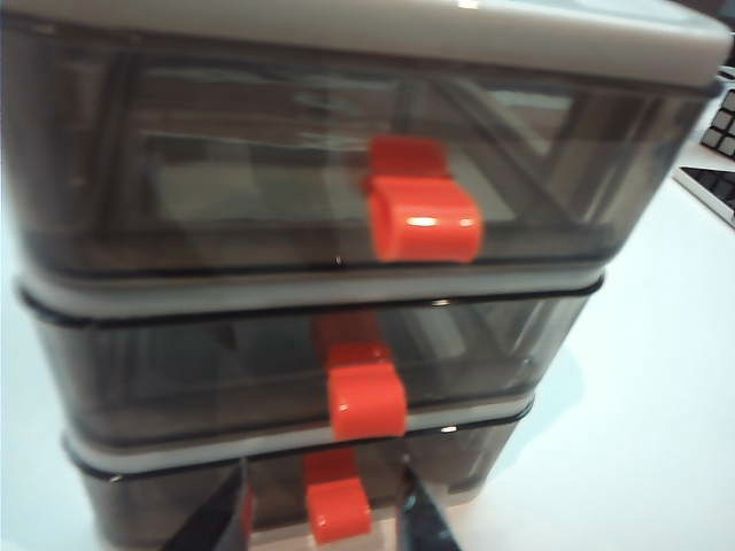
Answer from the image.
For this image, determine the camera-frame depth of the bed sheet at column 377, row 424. I don't see any bed sheet in this image.
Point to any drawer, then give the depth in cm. column 345, row 264, 10.7 centimeters
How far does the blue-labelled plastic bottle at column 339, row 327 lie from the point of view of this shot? I can't see the blue-labelled plastic bottle here.
